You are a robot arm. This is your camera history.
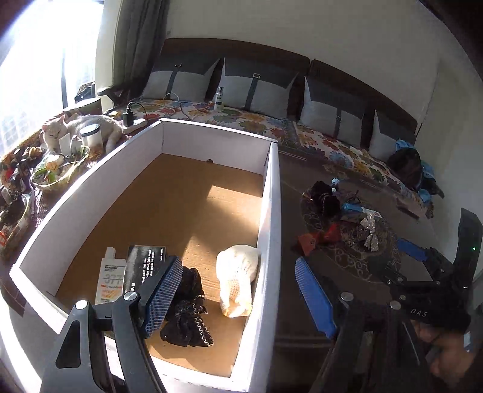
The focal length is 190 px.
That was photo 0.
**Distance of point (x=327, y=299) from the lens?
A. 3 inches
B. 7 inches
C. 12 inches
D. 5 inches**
A. 3 inches

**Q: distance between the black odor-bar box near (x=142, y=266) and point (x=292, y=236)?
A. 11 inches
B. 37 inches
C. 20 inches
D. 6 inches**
A. 11 inches

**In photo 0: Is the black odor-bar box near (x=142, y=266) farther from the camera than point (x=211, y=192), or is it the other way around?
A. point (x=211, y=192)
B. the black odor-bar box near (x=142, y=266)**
A. point (x=211, y=192)

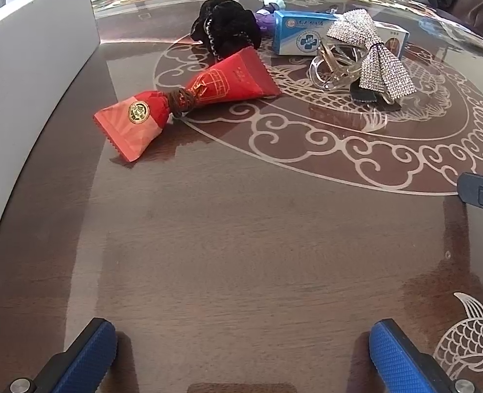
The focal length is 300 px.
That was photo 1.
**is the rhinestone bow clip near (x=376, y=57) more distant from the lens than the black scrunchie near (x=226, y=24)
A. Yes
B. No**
B. No

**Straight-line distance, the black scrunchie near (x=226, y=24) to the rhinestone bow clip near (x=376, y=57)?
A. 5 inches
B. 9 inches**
A. 5 inches

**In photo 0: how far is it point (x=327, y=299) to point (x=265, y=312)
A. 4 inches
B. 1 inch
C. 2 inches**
A. 4 inches

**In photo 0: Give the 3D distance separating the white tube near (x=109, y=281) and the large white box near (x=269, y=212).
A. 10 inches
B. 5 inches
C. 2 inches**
A. 10 inches

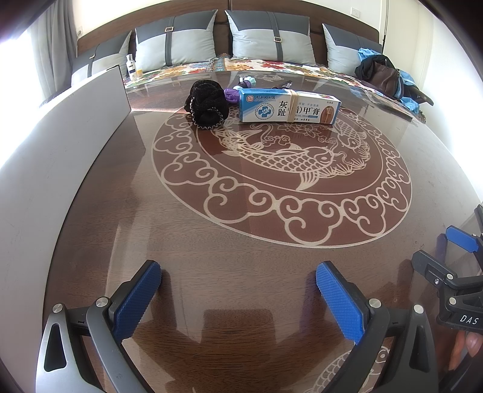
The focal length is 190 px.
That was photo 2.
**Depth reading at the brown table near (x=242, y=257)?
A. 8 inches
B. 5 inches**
B. 5 inches

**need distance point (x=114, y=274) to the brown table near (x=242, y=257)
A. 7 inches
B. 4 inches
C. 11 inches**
B. 4 inches

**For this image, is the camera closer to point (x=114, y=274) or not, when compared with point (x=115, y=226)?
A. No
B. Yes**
B. Yes

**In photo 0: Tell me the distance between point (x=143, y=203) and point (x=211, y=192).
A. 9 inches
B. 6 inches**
B. 6 inches

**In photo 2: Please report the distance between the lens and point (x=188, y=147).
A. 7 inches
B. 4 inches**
A. 7 inches

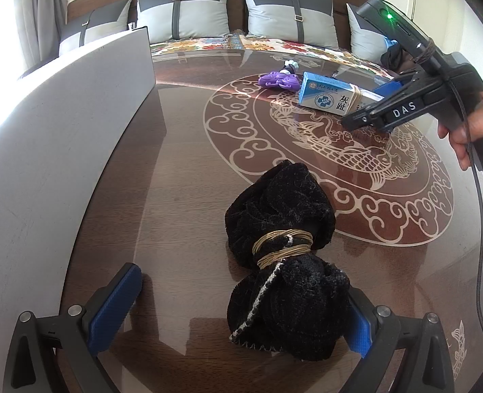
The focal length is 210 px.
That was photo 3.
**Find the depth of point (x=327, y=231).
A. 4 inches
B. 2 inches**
A. 4 inches

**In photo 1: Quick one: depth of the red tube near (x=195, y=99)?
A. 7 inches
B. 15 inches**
A. 7 inches

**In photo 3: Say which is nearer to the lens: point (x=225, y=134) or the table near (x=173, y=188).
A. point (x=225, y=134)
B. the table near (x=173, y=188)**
B. the table near (x=173, y=188)

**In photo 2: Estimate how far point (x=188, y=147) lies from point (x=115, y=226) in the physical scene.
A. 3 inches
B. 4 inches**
B. 4 inches

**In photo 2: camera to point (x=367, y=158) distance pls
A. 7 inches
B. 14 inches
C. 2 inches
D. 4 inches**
A. 7 inches

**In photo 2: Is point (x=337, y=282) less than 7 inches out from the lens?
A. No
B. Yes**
B. Yes

